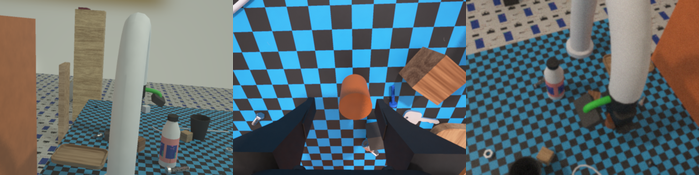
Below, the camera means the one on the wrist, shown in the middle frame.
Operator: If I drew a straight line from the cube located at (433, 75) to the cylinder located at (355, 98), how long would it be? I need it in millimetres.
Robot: That's roughly 71 mm.
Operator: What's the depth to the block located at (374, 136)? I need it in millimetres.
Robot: Approximately 160 mm.
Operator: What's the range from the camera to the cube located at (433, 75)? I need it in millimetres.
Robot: Around 106 mm.
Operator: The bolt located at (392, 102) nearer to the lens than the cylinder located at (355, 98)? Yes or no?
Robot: No.
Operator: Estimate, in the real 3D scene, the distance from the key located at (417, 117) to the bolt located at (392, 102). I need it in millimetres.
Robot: Just about 50 mm.
